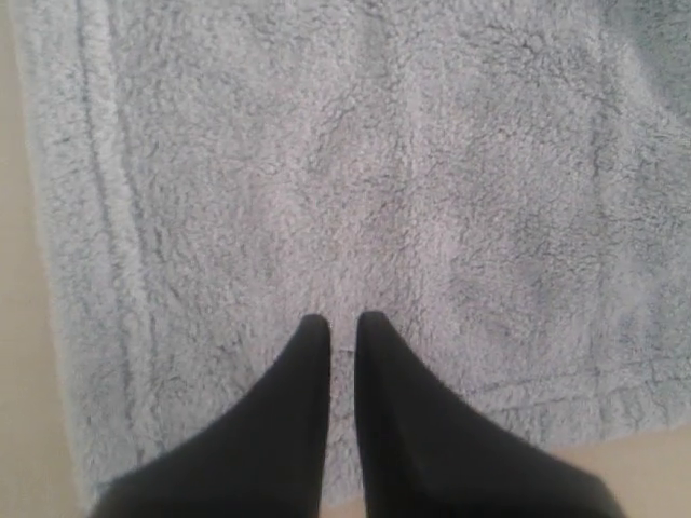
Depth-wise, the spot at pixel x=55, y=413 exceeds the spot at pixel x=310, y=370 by 5 cm.
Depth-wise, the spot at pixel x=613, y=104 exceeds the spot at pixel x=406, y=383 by 8 cm.
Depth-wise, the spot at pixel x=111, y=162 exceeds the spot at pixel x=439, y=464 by 8 cm.
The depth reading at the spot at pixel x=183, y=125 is 14 cm.
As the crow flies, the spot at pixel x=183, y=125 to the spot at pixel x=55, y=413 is 8 cm.
